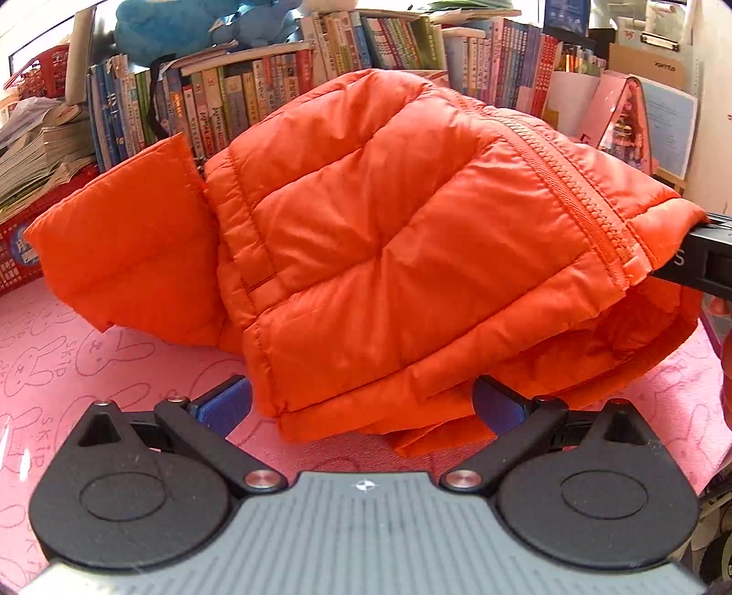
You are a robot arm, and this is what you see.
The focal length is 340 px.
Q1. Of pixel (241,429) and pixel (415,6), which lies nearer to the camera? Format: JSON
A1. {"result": "pixel (241,429)"}

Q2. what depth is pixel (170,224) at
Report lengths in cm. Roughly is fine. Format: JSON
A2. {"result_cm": 18}

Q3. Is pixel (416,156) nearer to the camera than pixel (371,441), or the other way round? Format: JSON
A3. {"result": "pixel (416,156)"}

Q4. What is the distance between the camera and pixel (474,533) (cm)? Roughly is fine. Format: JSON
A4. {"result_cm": 4}

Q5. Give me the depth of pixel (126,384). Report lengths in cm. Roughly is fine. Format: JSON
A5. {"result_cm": 22}

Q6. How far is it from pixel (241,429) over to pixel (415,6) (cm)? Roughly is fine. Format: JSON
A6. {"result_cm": 75}

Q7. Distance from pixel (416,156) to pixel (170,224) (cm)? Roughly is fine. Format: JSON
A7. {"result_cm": 15}

